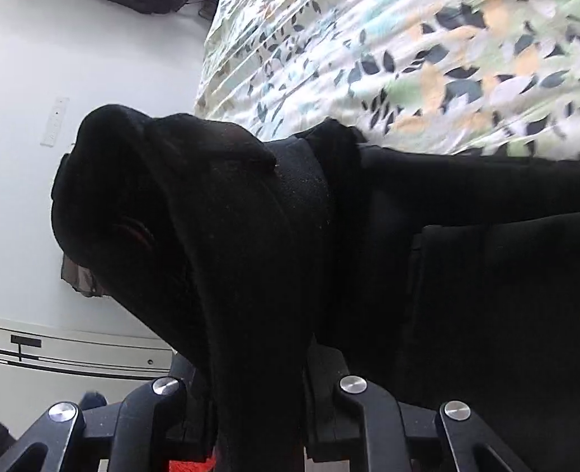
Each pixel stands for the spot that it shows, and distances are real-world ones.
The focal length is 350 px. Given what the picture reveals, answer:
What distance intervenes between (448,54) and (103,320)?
2.105 meters

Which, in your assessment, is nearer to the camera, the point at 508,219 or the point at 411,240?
the point at 508,219

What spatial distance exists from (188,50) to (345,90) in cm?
233.2

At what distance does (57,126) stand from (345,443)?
2.220 meters

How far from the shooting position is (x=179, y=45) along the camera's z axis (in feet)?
7.043

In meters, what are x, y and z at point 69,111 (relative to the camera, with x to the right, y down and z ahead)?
(-1.328, -0.763, 1.688)

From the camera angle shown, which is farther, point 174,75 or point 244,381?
point 174,75

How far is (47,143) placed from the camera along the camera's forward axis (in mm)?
1614

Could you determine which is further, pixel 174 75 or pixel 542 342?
pixel 174 75

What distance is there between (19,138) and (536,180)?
2249mm

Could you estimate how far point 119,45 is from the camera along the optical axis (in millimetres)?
1871

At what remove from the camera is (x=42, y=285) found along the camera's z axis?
159.0cm

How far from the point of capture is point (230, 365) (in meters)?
0.069

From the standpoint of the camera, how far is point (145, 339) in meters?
1.952

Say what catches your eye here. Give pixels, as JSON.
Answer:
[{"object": "pants", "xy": [229, 249]}]

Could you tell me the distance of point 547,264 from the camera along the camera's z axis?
15.6 cm

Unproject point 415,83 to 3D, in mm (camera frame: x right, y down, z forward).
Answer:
(115, -134, 273)

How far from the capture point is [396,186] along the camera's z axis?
24.1 cm
